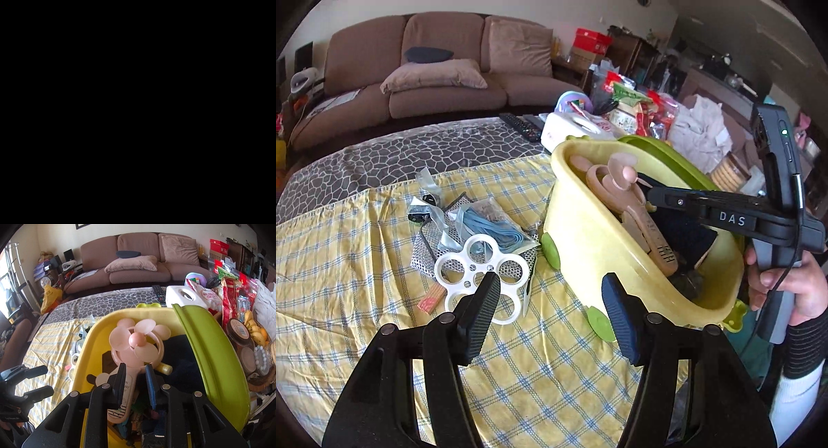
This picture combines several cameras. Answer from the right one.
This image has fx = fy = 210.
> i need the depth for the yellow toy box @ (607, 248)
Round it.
~7 inches
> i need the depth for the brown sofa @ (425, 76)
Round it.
~26 inches
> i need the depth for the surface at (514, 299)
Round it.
~9 inches
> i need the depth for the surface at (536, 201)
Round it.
~15 inches
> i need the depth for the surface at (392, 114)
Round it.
~27 inches
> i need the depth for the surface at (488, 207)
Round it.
~13 inches
